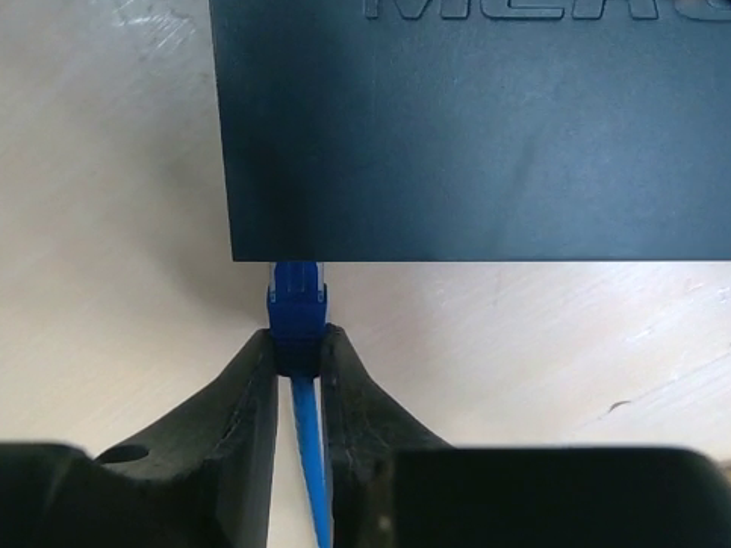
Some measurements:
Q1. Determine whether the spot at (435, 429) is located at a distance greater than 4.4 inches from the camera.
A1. yes

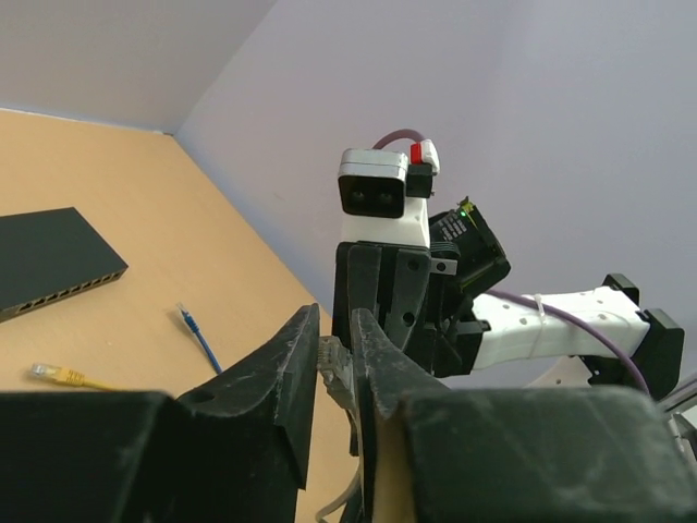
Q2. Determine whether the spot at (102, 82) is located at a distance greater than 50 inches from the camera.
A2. no

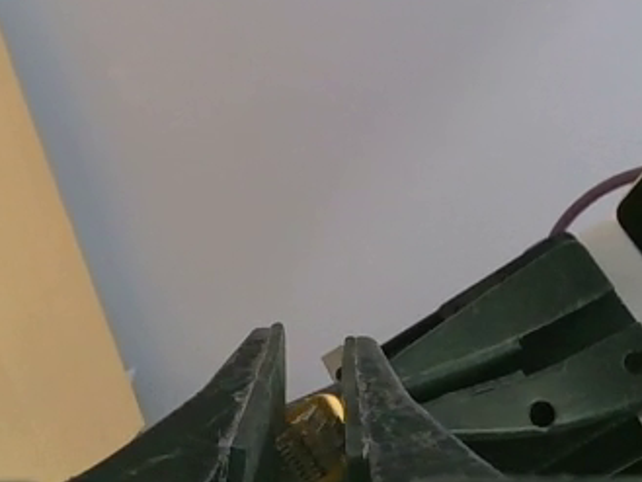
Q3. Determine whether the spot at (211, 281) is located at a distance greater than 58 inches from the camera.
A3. no

